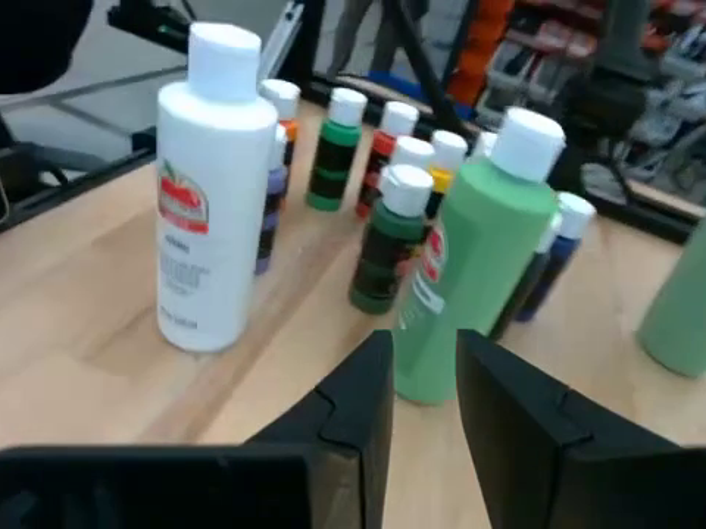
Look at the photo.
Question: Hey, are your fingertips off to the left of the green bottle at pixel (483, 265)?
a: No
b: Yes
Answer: b

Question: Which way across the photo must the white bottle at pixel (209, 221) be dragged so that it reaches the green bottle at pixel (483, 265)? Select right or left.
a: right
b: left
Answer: a

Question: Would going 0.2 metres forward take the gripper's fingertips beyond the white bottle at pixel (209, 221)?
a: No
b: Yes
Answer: b

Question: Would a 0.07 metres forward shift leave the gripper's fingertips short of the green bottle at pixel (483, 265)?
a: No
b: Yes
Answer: b

